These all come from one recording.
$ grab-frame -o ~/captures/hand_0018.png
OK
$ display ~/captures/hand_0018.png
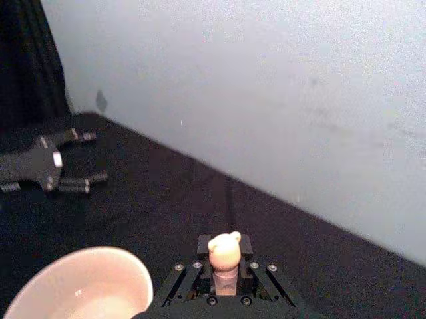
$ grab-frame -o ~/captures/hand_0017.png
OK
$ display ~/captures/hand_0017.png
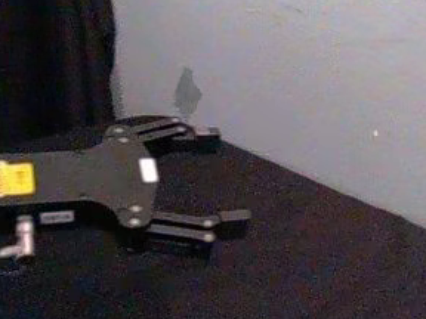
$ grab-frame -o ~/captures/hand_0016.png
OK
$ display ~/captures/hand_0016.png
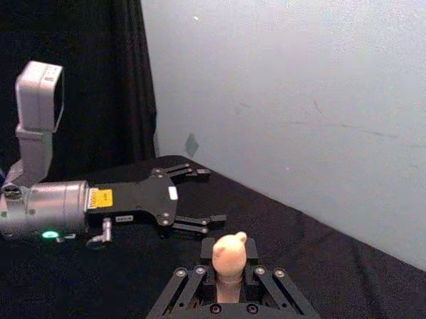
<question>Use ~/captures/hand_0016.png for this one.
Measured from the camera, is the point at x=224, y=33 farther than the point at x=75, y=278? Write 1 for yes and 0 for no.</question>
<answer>1</answer>
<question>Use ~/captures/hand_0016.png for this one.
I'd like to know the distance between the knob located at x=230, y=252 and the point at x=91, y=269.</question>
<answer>338 millimeters or so.</answer>
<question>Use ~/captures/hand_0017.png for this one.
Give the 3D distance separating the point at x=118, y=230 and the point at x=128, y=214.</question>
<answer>11 millimeters</answer>
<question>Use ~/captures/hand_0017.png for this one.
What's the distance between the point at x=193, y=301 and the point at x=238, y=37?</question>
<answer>I get 360 millimeters.</answer>
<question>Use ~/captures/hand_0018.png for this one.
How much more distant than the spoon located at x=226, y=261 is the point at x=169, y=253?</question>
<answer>Roughly 243 millimeters.</answer>
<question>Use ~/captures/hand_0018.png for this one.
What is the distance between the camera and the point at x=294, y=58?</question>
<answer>Roughly 372 millimeters from the viewpoint.</answer>
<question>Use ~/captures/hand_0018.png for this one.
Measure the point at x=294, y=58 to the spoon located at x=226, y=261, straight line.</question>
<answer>~327 millimeters</answer>
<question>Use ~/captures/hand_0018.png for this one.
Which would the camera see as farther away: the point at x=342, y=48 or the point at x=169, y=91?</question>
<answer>The farther one is the point at x=169, y=91.</answer>
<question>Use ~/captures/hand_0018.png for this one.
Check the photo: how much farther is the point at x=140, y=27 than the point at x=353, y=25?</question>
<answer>Something like 231 millimeters.</answer>
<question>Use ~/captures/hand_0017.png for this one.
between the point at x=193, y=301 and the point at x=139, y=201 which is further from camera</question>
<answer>The point at x=193, y=301 is more distant.</answer>
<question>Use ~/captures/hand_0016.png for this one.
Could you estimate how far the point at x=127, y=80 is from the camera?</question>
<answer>I'd say 869 millimeters.</answer>
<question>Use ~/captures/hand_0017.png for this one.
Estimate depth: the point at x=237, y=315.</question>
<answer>Estimated at 435 millimeters.</answer>
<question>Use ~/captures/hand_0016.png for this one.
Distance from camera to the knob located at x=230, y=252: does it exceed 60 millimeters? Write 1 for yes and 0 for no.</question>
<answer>1</answer>
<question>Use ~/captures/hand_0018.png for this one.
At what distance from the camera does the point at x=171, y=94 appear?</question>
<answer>I'd say 567 millimeters.</answer>
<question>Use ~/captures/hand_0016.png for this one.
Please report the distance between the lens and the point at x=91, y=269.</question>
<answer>398 millimeters from the camera.</answer>
